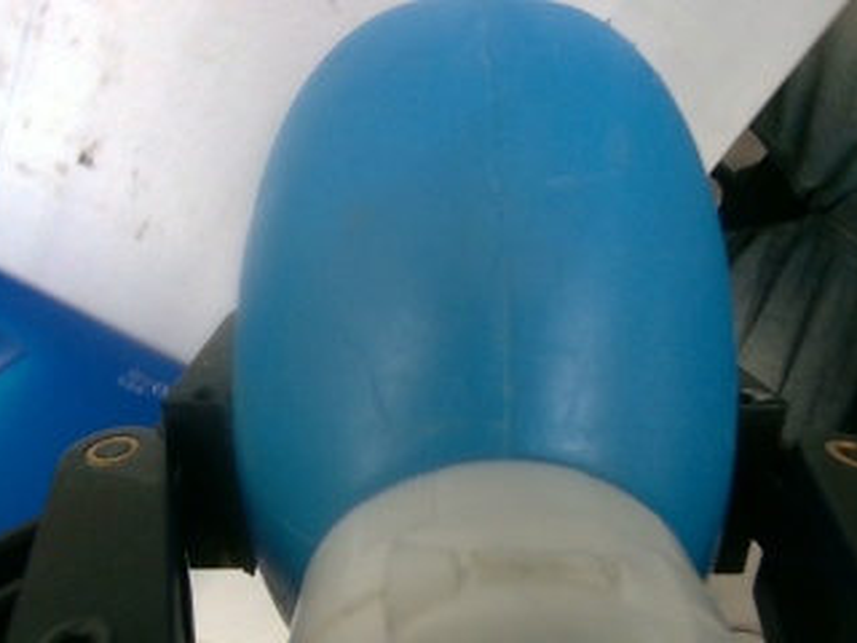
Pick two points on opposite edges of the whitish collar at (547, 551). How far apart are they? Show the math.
True size ≈ 3.4 cm
Opposite edges: (317, 551), (681, 551)
Apparent size = 681 − 317 = 364 px
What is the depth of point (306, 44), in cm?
25.2
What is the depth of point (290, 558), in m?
0.07
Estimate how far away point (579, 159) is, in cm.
6.8
